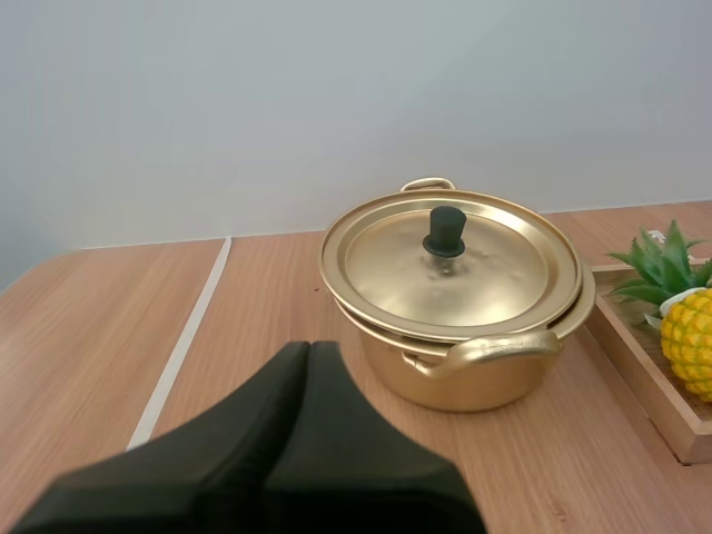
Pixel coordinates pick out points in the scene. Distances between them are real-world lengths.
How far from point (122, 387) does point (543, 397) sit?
0.961ft

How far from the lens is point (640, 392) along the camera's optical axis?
0.879ft

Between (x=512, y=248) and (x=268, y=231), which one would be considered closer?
(x=512, y=248)

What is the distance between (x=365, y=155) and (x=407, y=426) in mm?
284

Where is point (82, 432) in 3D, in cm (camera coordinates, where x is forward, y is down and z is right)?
(27.9, 10.8, -18.3)

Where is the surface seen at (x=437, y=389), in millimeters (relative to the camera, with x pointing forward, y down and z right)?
(254, 73, 43)

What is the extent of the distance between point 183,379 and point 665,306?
333mm

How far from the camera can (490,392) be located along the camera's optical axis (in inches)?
9.96

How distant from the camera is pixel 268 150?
1.457 ft

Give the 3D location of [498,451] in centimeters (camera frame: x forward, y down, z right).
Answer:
(24.9, 10.7, 7.8)

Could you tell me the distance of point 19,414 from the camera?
0.971 ft

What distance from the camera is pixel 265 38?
0.388 m

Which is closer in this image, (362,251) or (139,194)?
(362,251)

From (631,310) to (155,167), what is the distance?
0.461 metres

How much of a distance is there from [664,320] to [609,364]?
4.9 cm

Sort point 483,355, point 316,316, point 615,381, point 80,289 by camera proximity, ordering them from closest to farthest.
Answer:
point 483,355, point 615,381, point 316,316, point 80,289

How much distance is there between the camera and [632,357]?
0.274 m

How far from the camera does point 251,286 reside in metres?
0.415

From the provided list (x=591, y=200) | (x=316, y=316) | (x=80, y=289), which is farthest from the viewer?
(x=591, y=200)

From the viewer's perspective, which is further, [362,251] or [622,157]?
[622,157]

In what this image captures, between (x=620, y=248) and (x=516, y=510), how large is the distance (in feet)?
0.990

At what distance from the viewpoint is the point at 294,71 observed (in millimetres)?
404

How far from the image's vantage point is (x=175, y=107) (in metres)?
0.417
